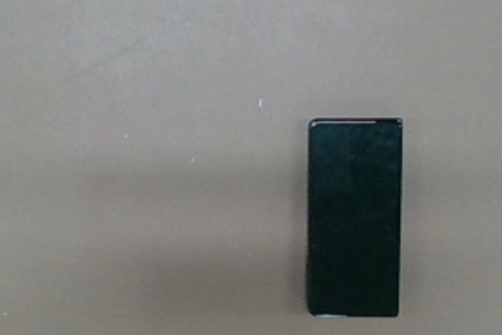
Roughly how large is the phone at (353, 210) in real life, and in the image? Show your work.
Real span ~ 15.5 cm
Edge pixels: (352, 316), (355, 120)
Apparent span = sqrt((355 - 352)**2 + (316 - 120)**2) = 196 px
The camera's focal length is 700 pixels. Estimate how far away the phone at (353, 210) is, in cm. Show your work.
Distance = focal length * real span / apparent span = 700 * 15.5 / 196 = 55.4 cm
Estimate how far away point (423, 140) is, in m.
0.550
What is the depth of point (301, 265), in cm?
56.3
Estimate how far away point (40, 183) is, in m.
0.561
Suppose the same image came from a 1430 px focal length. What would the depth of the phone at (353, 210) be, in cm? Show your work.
Distance = focal length * real span / apparent span = 1430 * 15.5 / 196 = 113.1 cm
